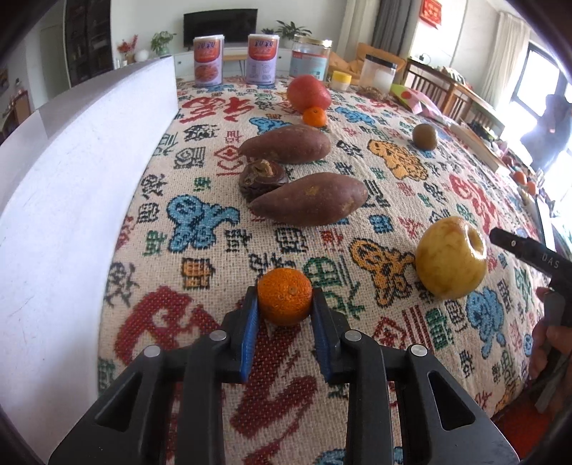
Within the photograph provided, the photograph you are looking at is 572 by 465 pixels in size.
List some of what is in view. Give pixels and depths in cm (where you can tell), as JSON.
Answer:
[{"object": "patterned tablecloth", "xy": [200, 236], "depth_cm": 15.5}, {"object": "dark brown fruit", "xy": [262, 176], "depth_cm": 16.8}, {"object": "red apple", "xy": [307, 93], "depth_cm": 26.0}, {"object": "yellow apple", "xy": [450, 258], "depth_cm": 11.5}, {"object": "white board", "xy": [71, 200]}, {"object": "small orange mandarin", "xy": [284, 299], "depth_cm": 10.4}]

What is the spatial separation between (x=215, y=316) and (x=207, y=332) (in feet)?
0.035

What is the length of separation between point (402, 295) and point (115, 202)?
234 mm

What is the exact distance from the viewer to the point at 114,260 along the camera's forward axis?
13.1cm

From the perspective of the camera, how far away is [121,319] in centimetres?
10.8

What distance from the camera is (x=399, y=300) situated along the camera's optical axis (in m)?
0.140

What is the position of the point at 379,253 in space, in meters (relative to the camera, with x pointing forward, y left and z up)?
(0.164, -0.077, -0.013)

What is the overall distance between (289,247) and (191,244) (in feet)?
0.233

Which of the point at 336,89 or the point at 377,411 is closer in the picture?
the point at 377,411

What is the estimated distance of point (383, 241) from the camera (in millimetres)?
172

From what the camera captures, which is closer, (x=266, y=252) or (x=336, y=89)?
(x=266, y=252)

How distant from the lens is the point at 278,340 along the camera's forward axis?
11.8 cm

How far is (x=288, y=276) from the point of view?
4.44 inches

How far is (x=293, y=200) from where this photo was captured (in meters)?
0.148

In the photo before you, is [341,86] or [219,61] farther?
[341,86]

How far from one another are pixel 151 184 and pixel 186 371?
18.5 centimetres

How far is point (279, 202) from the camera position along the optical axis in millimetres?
148

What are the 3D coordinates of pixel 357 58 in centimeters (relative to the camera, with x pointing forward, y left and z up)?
(172.3, -80.8, 193.7)
